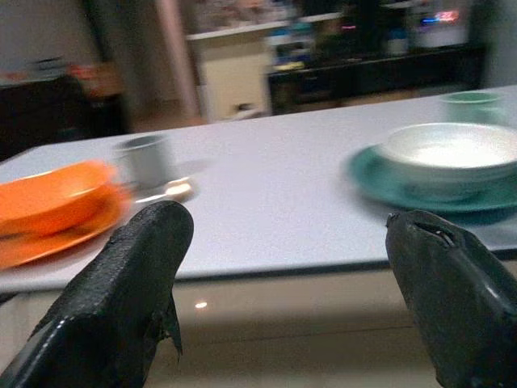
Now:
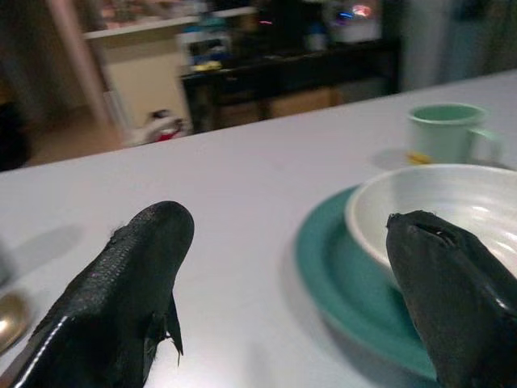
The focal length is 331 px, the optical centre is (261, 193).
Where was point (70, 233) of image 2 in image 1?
[202, 169]
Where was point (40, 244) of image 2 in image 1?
[184, 173]
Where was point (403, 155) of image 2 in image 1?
hidden
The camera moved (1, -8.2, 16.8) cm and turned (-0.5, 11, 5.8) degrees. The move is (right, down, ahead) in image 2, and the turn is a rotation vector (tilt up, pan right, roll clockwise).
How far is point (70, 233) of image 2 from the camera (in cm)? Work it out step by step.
In image 1: (202, 169)
Lens distortion: small
With the camera's turn undone = (202, 169) rotated by (0.5, -11, -5.8) degrees = (131, 174)
Disparity in x = 131 - 70 = 61 px
Pixels from centre = 131 - 261 = -130 px
Depth = (focal length * move right - pixels from centre * move ahead) / disparity = (331 * 1 - (-130) * 16.8) / 61 = (331 - (-2184)) / 61 = 2515 / 61 = 41.2 cm
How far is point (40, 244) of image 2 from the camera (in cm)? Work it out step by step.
In image 1: (184, 173)
Lens distortion: small
With the camera's turn undone = (184, 173) rotated by (0.5, -11, -5.8) degrees = (111, 180)
Disparity in x = 111 - 40 = 71 px
Pixels from centre = 111 - 261 = -150 px
Depth = (focal length * move right - pixels from centre * move ahead) / disparity = (331 * 1 - (-150) * 16.8) / 71 = (331 - (-2520)) / 71 = 2851 / 71 = 40.2 cm
